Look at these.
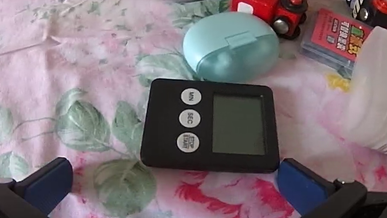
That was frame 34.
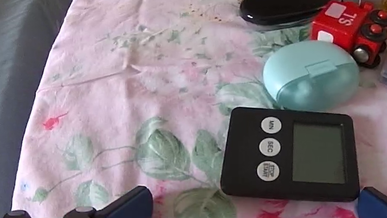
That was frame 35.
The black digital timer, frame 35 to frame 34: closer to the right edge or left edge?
left edge
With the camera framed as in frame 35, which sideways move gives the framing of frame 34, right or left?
right
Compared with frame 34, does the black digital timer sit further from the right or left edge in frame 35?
left
